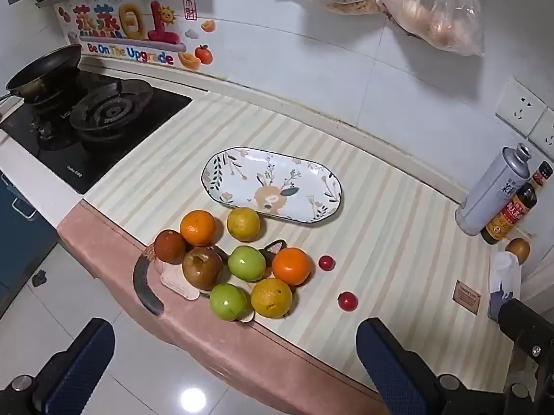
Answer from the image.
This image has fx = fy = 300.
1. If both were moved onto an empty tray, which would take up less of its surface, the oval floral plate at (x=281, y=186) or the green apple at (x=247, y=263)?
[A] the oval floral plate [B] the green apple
B
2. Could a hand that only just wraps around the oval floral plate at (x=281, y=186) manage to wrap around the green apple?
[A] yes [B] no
A
